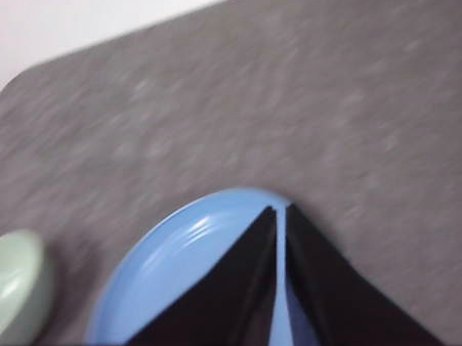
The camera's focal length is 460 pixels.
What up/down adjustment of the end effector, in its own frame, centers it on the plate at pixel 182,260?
down: 0.197 m
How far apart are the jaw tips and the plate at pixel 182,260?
~0.311 m
